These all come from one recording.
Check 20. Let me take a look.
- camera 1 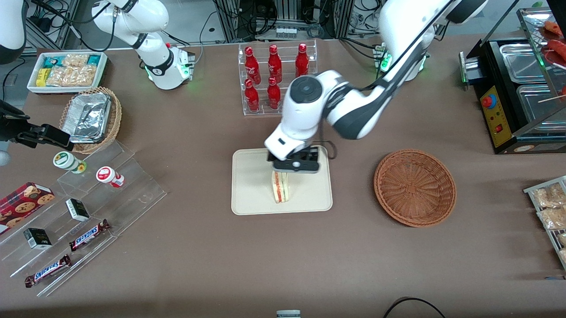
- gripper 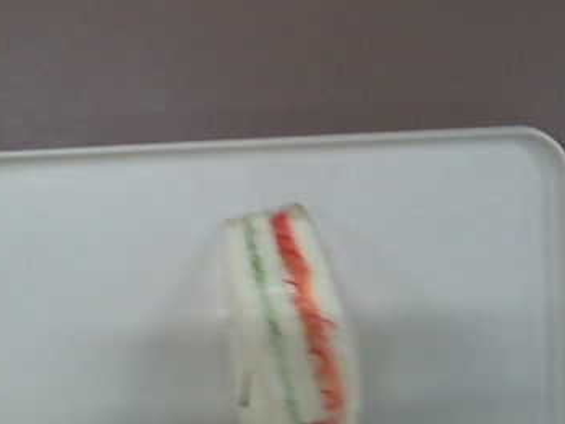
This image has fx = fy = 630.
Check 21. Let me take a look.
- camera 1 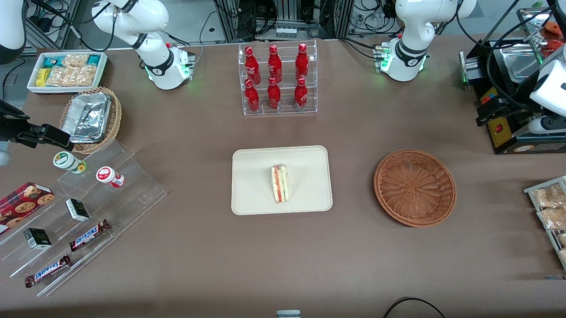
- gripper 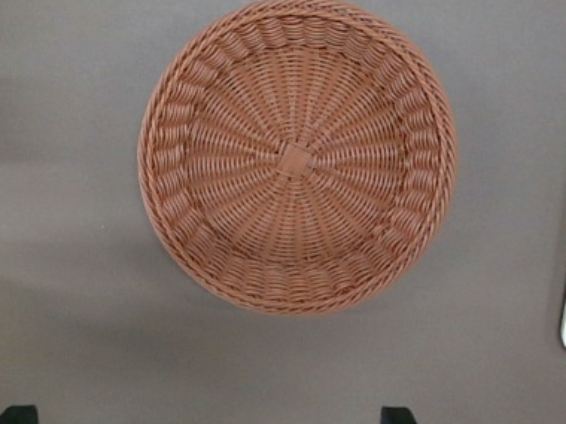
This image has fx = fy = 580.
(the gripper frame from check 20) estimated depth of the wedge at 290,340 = 12 in
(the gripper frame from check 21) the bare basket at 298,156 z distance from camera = 23 in
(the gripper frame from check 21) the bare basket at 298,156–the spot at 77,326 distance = 12 in
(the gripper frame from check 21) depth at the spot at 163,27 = 22 in
